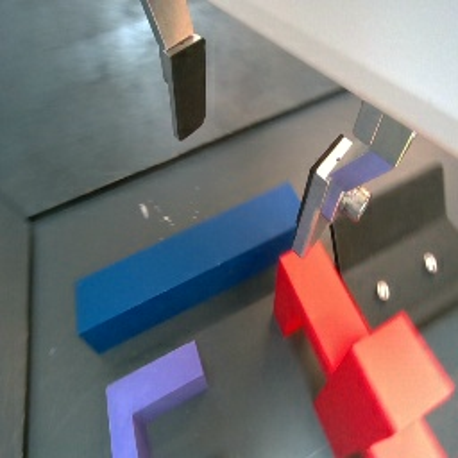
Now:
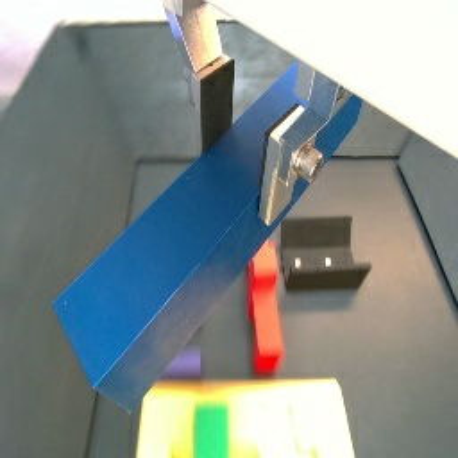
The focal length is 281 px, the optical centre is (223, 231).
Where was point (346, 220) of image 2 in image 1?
[434, 174]
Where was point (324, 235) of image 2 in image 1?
[406, 215]
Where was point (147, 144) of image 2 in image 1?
[44, 180]
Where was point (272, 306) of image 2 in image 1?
out of view
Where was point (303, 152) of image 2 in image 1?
moved
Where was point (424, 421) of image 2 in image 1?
out of view
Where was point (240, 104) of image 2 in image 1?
hidden
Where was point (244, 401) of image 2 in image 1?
out of view
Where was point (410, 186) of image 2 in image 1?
out of view
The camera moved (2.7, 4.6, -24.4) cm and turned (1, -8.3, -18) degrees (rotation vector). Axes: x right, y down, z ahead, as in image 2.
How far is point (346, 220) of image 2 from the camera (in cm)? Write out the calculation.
Match in image 1: (434, 174)
Lens distortion: small, but non-square pixels can throw off triangulation
Depth by eye ≈ 46.9 cm
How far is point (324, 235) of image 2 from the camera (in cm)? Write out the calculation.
Match in image 1: (406, 215)
Lens distortion: small
With the camera's turn undone = (406, 215) rotated by (-1, 8.3, 18) degrees = (465, 289)
Shift in x = 465 - 324 = 141 px
Pixels from centre = 465 - 223 = 242 px
Depth = (focal length · move right - pixels from centre · move ahead) / shift = (281 · 2.7 - 242 · (-24.4)) / 141 = (758.7 - (-5904.8)) / 141 = 6663.5 / 141 = 47.3 cm
